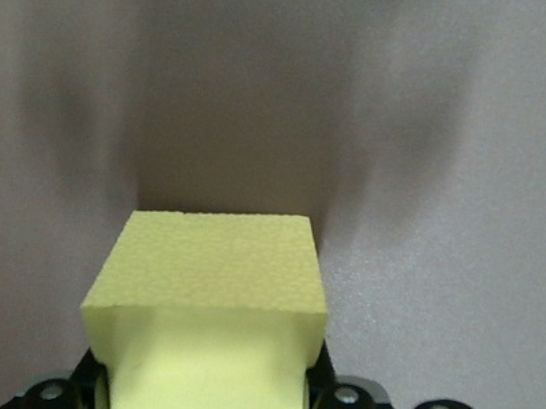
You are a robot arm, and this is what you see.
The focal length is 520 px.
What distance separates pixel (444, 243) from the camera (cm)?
17.8
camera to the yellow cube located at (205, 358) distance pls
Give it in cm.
12.7
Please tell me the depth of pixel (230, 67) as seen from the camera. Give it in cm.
16.5
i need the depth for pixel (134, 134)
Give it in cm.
17.6
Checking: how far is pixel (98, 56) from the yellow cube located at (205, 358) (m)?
0.105
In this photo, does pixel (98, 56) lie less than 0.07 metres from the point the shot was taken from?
no
